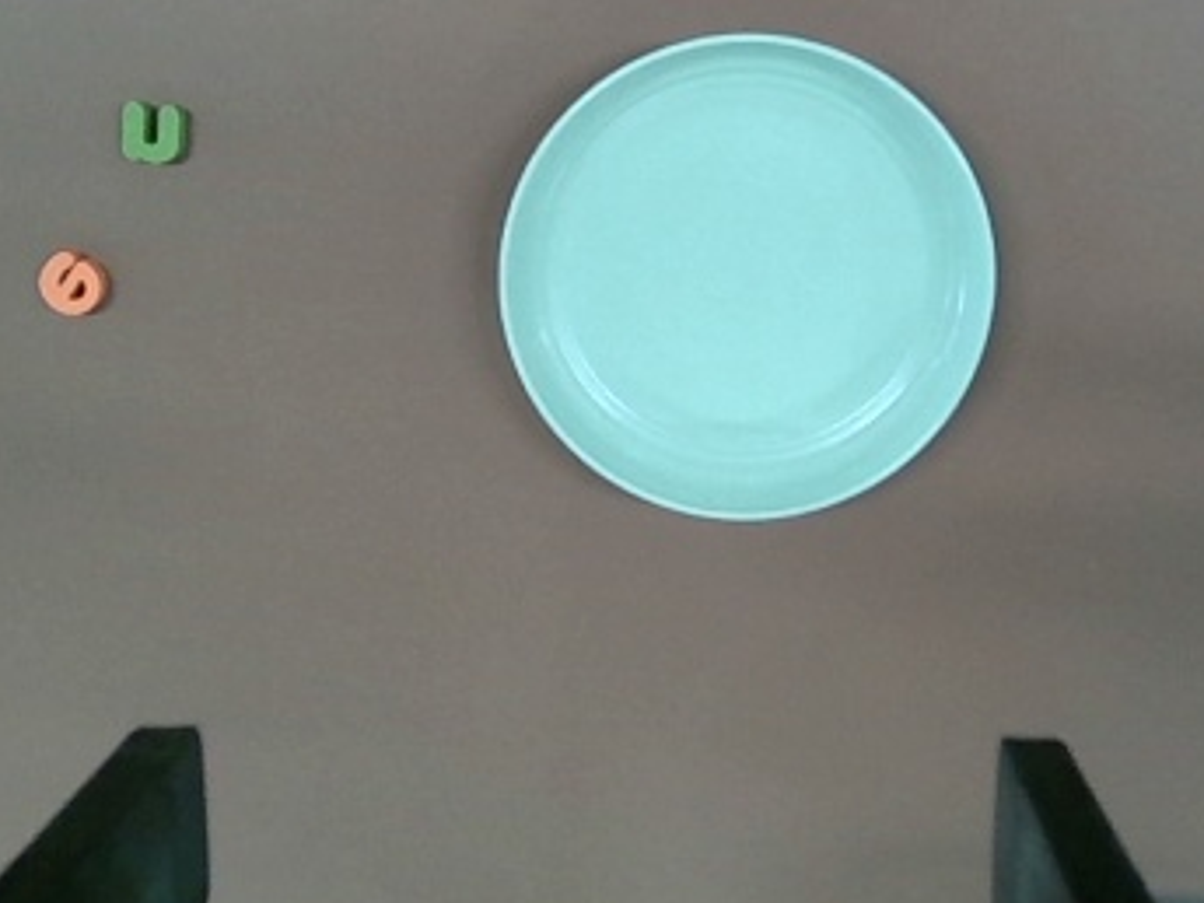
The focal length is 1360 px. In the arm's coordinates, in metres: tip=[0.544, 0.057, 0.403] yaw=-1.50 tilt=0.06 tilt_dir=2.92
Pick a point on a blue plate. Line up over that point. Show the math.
Blue plate: at (750, 250)
Going straight down, the gripper lands at: (683, 248)
Error right in the picture ≈ 0.027 m
Error up in the picture ≈ -0.001 m
Picture right, in the arm's axes = (cos(yaw), sin(yaw)) = (cos(-1.50), sin(-1.50)) = (0.071, -0.997)
Picture up, in the arm's axes = (-sin(yaw), cos(yaw)) = (0.997, 0.071)
Move = error right × picture right + error up × picture up = 0.027 × (0.071, -0.997) + (-0.001) × (0.997, 0.071) = (0.001, -0.027) m
New position = tip + move = (0.544, 0.057) + (0.001, -0.027) = (0.545, 0.030) m
Length of the move = √(0.001² + (-0.027)²) = 0.027 m
Lined up to begin with (within 0.02 m)? 0.027 ≥ 0.02, so no
